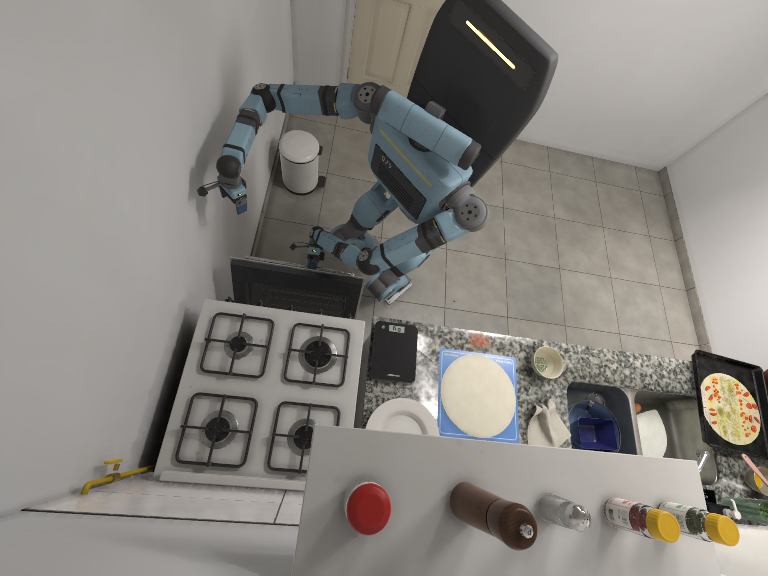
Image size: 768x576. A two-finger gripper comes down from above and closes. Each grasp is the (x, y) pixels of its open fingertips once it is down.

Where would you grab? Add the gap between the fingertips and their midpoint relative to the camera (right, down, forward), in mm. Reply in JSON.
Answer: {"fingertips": [[503, 555], [518, 492]], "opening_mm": 69, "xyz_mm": [151, 279, 432]}

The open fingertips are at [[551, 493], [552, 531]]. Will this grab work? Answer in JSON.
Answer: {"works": false, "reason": "slips"}

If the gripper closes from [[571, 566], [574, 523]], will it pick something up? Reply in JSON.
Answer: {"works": false, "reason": "finger_hits_object"}

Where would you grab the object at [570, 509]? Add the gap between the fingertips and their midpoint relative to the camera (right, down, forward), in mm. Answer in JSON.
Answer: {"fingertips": [[566, 535], [570, 494]], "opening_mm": 54, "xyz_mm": [272, 334, 536]}

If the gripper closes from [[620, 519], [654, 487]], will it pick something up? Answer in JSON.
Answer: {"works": false, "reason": "slips"}

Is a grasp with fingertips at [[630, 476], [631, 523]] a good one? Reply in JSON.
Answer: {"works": false, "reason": "slips"}

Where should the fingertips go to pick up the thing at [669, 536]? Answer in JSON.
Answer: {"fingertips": [[647, 497], [648, 545]]}

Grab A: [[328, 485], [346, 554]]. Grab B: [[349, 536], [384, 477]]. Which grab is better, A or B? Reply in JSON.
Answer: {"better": "B", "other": "slips"}

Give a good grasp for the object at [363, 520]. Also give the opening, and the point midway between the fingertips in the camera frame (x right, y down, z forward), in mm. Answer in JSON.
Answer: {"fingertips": [[343, 528], [388, 483]], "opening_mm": 82, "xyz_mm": [-24, 307, 514]}

